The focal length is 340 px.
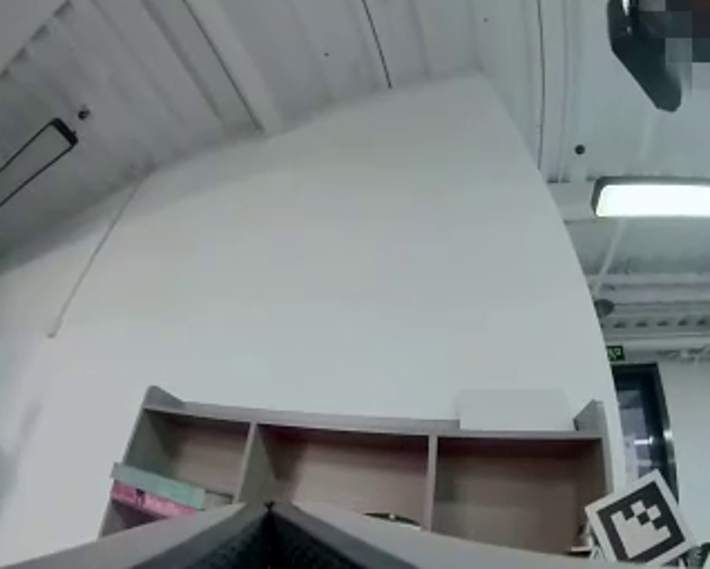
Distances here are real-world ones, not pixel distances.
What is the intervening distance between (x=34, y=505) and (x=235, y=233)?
47.14 inches

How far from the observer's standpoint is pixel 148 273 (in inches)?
46.89

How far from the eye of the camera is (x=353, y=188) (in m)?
1.147

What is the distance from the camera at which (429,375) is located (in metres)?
0.675

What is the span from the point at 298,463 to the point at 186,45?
191.6cm

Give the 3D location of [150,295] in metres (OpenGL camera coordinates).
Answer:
(-0.745, -0.022, -1.095)

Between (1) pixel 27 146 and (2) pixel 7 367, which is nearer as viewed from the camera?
(2) pixel 7 367

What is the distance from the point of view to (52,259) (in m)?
1.720

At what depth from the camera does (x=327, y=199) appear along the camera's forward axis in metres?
1.148

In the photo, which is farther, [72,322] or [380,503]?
[72,322]

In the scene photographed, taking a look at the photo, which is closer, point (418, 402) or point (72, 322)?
point (418, 402)

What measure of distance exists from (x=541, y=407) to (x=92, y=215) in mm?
2614

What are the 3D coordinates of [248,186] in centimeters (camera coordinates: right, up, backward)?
(-43.0, 42.6, -137.3)

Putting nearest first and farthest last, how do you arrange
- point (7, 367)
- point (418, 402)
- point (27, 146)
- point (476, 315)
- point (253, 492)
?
1. point (253, 492)
2. point (418, 402)
3. point (476, 315)
4. point (7, 367)
5. point (27, 146)

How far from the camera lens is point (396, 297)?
818 mm

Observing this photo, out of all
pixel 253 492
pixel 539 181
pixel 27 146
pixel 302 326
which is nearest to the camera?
pixel 253 492

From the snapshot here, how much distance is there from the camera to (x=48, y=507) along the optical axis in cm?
60.5

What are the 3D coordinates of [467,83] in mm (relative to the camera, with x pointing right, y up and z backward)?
(528, 896, -1470)

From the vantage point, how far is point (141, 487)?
462 millimetres

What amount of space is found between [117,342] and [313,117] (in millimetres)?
1382

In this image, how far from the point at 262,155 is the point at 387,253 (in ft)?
3.119

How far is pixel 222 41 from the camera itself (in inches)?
48.74

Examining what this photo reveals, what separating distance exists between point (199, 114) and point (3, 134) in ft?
5.293
